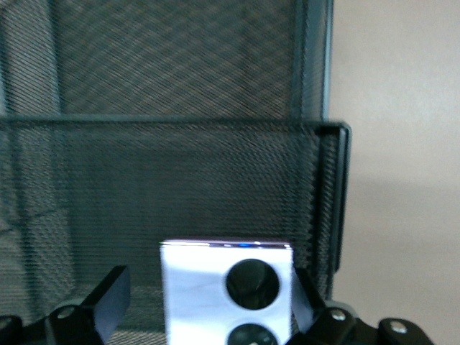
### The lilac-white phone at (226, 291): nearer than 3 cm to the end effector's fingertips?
Yes

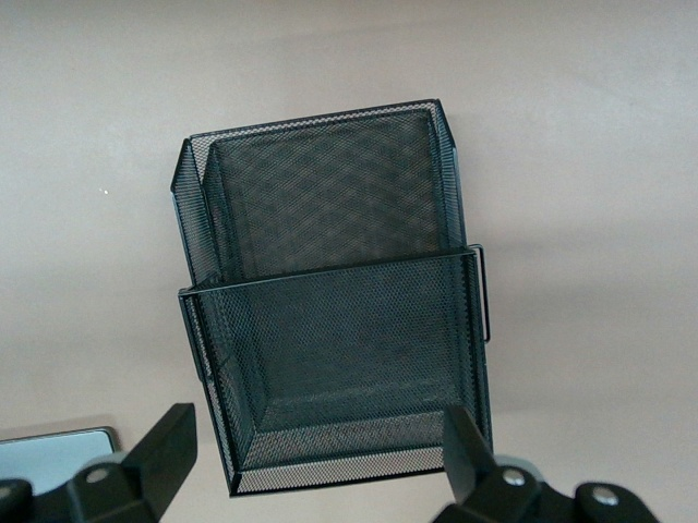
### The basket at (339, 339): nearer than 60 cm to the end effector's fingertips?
Yes

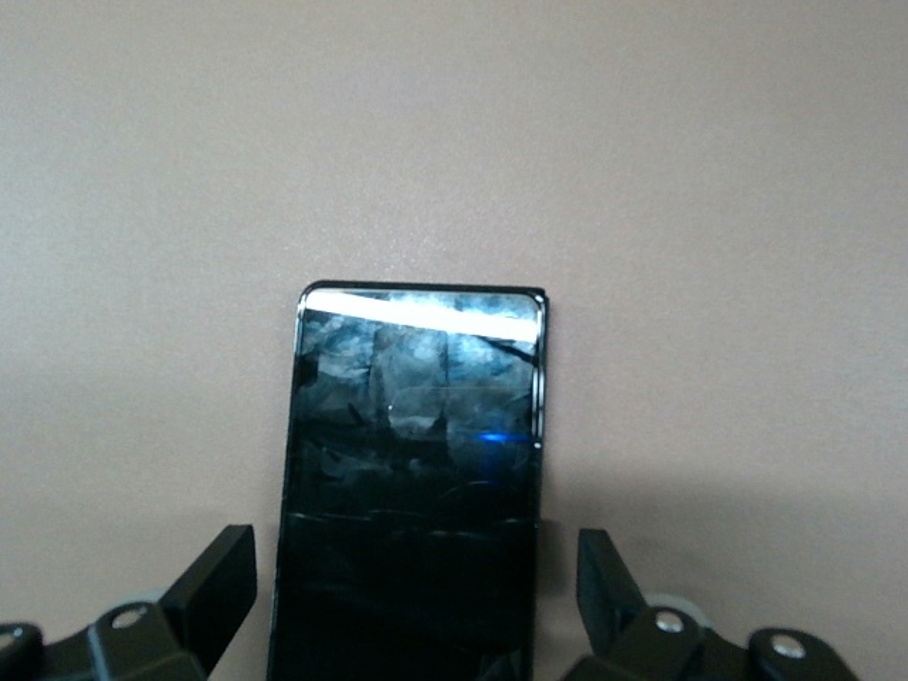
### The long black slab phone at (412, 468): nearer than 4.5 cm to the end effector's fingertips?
Yes

